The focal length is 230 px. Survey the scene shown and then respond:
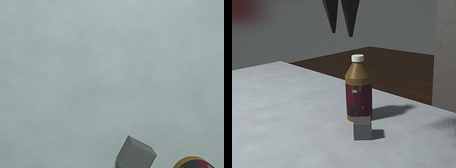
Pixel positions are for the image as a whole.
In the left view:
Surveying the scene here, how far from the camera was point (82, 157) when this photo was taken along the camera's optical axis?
35.2 cm

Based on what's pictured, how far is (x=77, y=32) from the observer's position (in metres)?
0.34

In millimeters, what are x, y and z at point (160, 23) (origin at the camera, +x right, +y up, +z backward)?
(72, 90, -352)

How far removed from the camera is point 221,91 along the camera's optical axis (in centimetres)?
36.2

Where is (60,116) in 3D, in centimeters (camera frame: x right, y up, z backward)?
(-8.1, -5.1, -34.7)

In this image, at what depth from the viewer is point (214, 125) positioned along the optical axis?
364mm

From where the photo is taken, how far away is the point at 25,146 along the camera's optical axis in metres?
0.34

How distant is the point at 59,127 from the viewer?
34.8cm

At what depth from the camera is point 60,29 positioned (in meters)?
0.34

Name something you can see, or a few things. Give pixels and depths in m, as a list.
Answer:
- block (136, 157): 0.316 m

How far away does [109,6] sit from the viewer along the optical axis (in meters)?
0.35
